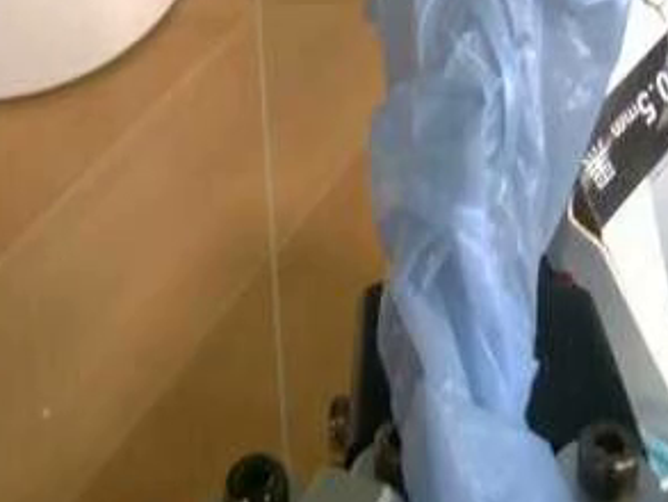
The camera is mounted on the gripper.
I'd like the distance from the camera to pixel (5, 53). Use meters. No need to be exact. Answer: 0.59 m
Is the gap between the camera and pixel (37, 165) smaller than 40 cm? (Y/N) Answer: N
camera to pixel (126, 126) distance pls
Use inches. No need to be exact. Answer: 25 in
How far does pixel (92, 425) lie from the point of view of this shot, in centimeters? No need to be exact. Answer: 52 cm
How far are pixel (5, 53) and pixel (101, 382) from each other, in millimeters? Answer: 208 mm
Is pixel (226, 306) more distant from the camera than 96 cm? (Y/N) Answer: N
